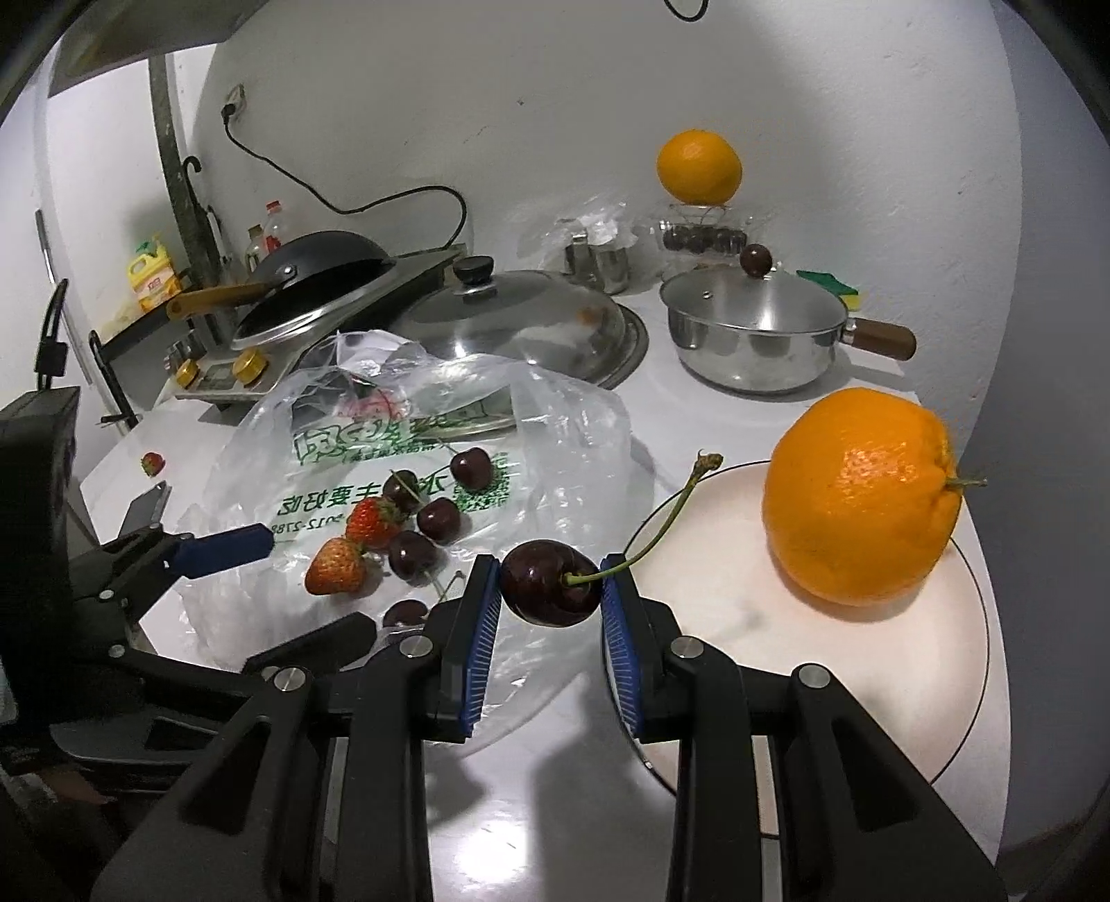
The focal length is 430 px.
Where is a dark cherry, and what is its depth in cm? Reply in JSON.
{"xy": [550, 583], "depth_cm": 10.8}
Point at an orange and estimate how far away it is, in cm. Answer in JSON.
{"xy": [857, 497], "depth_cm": 11.8}
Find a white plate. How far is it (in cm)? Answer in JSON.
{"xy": [701, 556], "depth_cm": 19.9}
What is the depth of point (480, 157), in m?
0.553
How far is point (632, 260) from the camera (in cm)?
52.7
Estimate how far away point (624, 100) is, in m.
0.432
